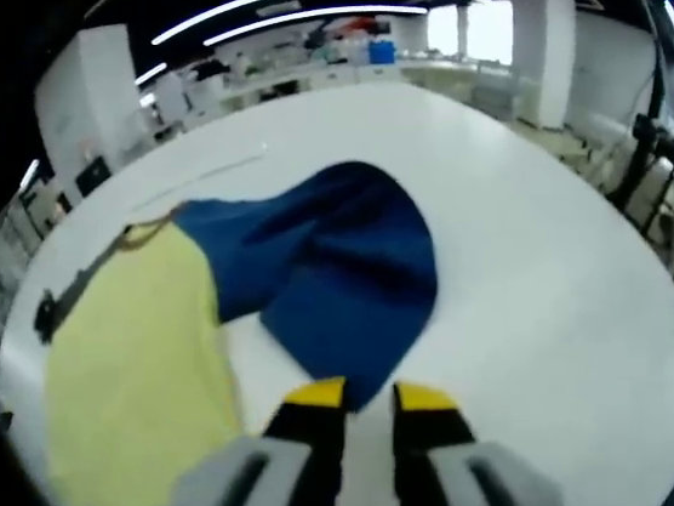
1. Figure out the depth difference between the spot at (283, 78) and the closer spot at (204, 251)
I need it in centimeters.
168.1
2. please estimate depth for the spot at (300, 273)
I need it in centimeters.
17.8
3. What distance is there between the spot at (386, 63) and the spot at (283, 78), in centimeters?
95.0
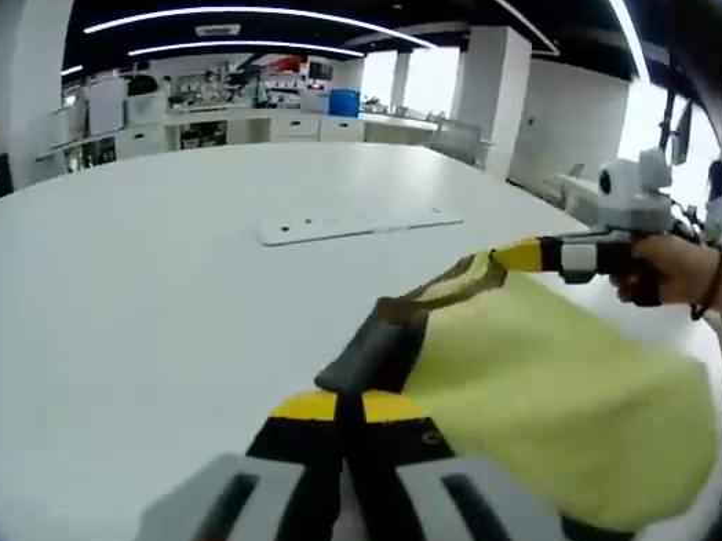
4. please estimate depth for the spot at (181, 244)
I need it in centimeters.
26.1
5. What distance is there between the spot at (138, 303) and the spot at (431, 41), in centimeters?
645.7
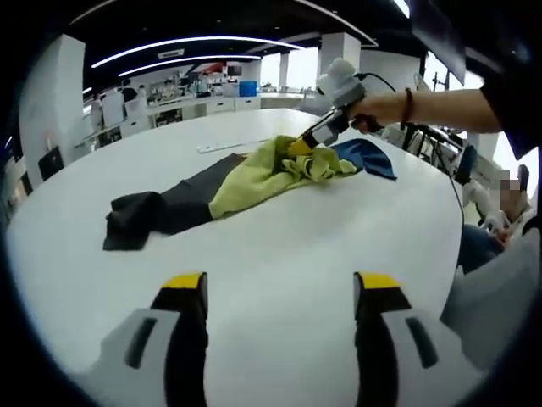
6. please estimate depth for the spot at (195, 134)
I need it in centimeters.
59.0
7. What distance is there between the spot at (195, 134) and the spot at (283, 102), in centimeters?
269.3
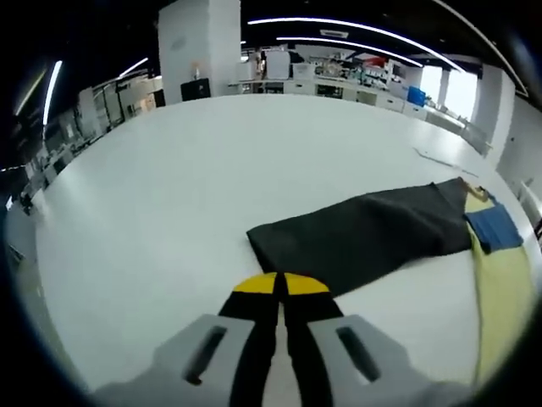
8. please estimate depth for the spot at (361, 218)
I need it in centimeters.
17.8
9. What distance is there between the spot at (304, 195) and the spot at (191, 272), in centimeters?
15.5
